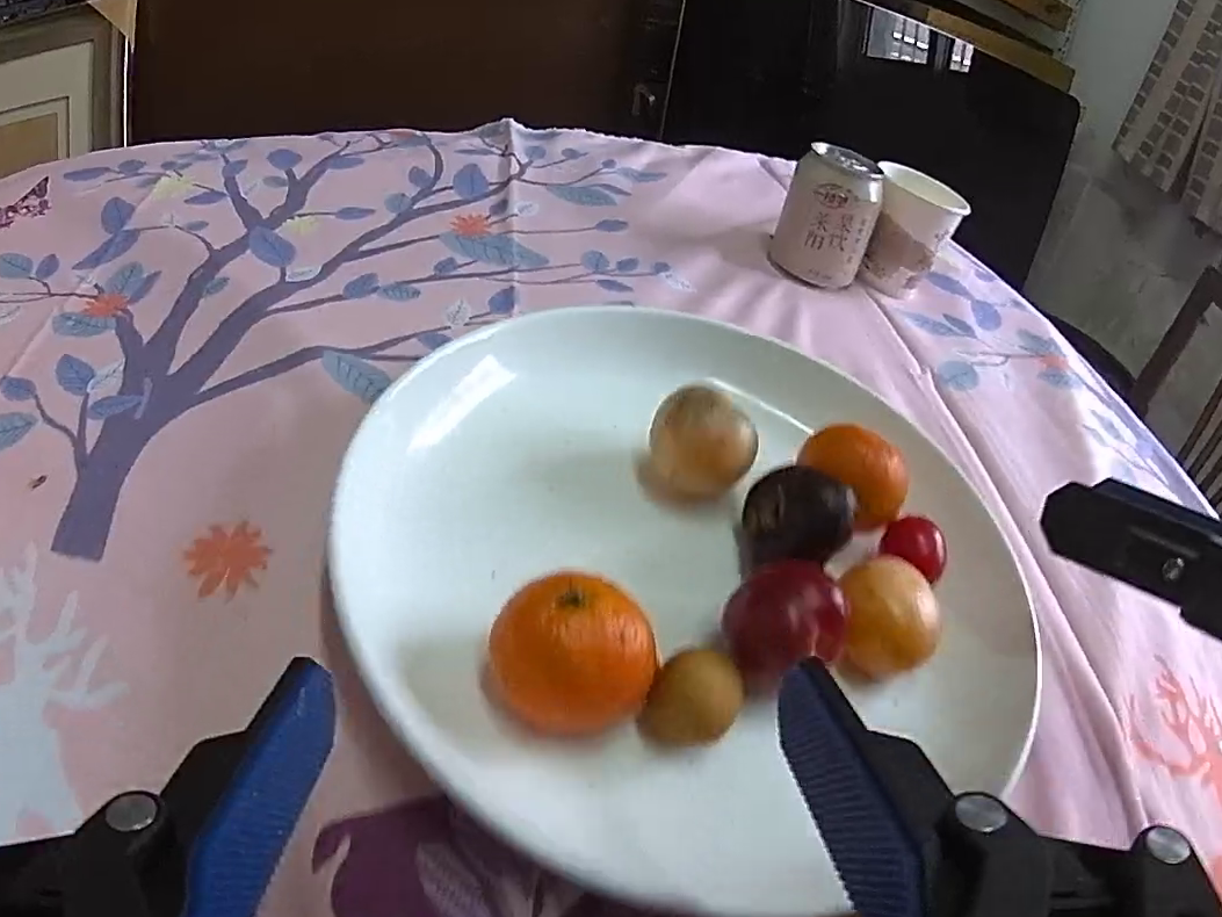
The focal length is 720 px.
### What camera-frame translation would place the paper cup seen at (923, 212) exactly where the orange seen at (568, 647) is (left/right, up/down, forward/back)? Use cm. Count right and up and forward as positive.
-24.8, -22.8, -23.5

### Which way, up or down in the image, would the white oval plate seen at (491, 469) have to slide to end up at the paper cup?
up

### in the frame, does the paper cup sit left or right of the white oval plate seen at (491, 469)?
right

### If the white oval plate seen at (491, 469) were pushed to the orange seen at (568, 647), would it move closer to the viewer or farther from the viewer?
closer

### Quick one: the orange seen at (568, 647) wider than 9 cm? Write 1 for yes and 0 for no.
0

